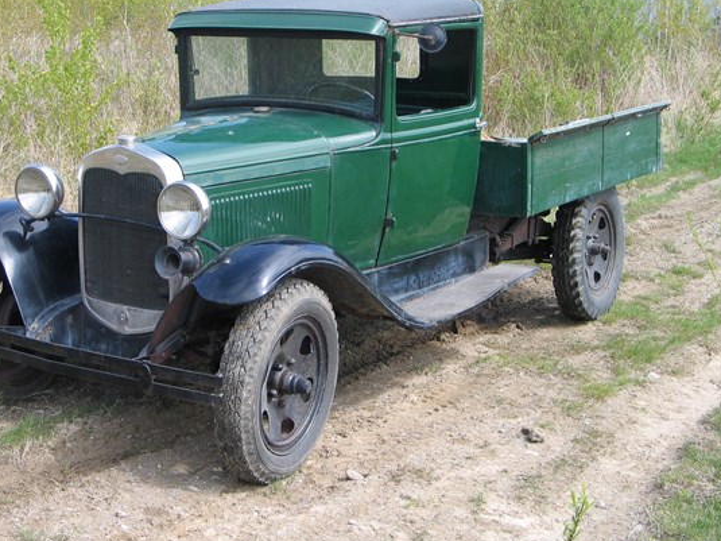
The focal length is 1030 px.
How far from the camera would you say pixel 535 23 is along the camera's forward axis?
462 inches

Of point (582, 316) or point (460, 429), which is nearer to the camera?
point (460, 429)

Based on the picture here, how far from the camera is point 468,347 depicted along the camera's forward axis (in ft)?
20.1

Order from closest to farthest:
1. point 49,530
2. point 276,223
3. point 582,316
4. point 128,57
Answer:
point 49,530, point 276,223, point 582,316, point 128,57

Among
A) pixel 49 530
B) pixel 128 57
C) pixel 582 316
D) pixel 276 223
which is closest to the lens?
pixel 49 530

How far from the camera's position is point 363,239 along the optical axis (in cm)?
527

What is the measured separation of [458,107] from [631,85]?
665 centimetres

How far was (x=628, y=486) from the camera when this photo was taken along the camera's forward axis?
4295 millimetres

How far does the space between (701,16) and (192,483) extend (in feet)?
37.4

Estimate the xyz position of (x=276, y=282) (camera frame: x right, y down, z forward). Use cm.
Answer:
(-33, 5, 412)

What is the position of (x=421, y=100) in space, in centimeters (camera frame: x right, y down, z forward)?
(36, -100, 610)

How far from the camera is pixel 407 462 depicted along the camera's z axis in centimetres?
450

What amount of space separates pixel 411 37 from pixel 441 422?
191cm

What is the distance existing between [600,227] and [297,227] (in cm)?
277

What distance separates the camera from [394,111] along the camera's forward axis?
5197 millimetres

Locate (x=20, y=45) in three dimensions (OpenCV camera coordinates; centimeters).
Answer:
(-318, -211, 955)

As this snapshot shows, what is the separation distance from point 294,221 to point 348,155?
0.45 metres

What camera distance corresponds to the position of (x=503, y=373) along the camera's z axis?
567 centimetres

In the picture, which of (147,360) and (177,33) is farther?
(177,33)

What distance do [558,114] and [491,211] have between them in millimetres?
4828

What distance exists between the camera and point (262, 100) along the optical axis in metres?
5.35

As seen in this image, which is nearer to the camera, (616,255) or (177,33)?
(177,33)

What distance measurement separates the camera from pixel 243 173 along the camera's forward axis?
4552 mm
